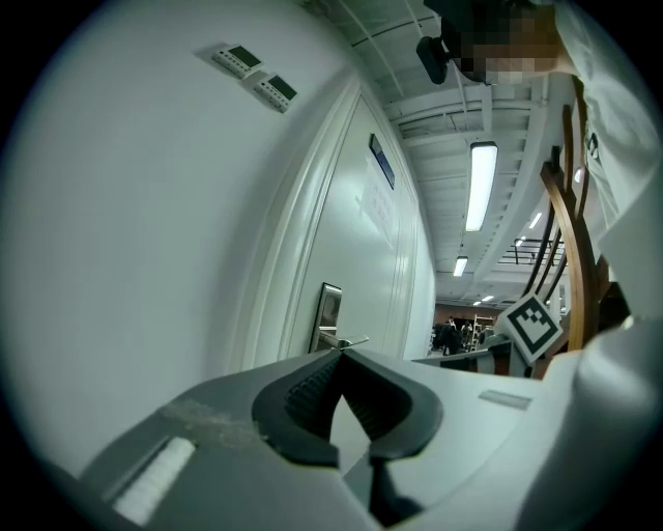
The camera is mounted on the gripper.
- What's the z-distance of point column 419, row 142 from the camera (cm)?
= 90.7
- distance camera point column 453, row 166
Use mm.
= 1127
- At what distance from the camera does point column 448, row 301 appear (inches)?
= 158.2
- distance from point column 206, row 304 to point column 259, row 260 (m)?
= 0.098
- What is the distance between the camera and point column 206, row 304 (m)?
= 0.172
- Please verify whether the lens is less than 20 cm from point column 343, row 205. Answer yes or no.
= No
